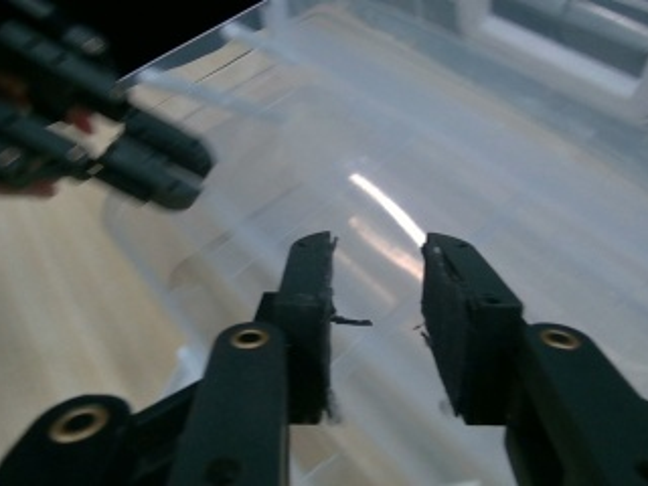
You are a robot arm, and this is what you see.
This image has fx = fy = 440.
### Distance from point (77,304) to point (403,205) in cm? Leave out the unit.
28.8

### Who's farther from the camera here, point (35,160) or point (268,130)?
point (268,130)

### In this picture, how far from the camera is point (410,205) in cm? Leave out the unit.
40.0

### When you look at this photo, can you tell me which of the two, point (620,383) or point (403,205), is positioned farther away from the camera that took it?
point (403,205)

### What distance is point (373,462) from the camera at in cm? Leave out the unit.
28.3

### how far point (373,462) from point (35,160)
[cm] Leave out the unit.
25.1

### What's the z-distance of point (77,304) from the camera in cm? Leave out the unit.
36.4

